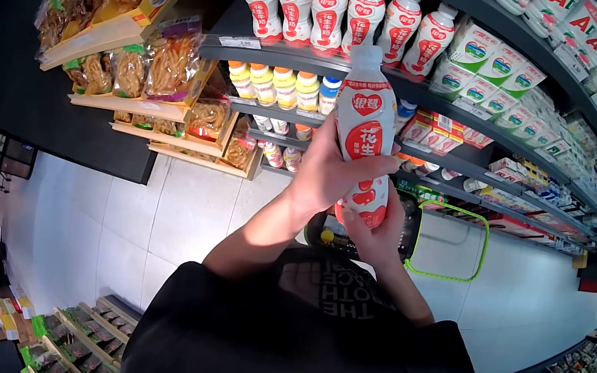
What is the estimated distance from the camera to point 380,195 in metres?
0.26

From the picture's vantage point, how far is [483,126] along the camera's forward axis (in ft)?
1.44

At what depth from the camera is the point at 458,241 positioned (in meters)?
1.28

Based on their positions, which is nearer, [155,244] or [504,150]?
[504,150]

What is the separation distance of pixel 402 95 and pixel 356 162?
0.42 meters

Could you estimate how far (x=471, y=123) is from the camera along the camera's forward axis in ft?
1.49

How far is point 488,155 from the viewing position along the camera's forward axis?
2.187 ft

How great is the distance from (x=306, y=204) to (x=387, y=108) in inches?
5.18

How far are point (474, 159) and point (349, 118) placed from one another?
715mm

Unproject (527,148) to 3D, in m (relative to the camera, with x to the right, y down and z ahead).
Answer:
(0.613, -0.108, 0.397)

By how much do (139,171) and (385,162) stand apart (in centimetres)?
154.2

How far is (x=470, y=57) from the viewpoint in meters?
0.29

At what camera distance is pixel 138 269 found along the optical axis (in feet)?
4.15

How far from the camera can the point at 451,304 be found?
119.7cm

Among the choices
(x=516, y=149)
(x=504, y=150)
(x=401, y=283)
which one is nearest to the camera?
(x=401, y=283)

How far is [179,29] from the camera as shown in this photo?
0.46 meters

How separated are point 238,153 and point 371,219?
113.1cm

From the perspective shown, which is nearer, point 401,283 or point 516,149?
point 401,283

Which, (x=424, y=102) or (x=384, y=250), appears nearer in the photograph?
(x=384, y=250)

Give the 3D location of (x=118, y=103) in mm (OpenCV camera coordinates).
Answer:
(-575, -267, 552)

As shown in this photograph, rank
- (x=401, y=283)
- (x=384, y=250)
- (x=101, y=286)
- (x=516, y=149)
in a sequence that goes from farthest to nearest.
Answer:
(x=101, y=286), (x=516, y=149), (x=401, y=283), (x=384, y=250)

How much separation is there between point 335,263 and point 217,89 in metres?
0.79

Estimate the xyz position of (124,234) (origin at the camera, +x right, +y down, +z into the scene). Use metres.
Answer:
(-1.232, 0.327, 1.304)
